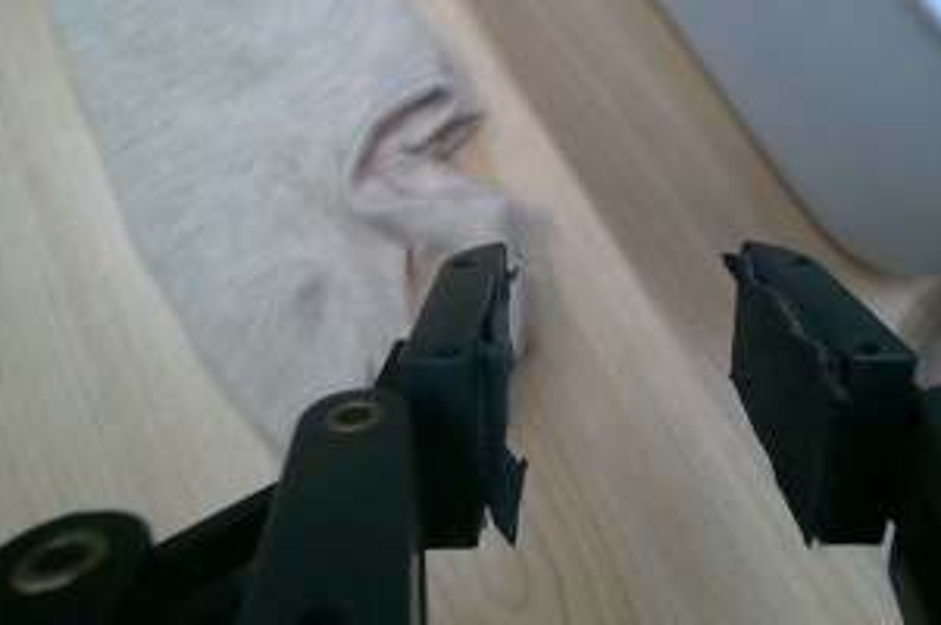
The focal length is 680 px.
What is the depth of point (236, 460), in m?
0.15
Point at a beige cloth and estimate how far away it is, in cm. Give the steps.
Pixel: (273, 95)
Endpoints: (120, 202), (428, 34)
Apparent size = √((428 - 120)² + (202 - 34)²) = 351 px
Physical size ≈ 8.8 cm
Distance = focal length × physical size / apparent size = 680 × 8.8 / 351 = 17.0 cm
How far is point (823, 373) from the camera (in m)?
0.07
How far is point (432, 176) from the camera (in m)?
0.17
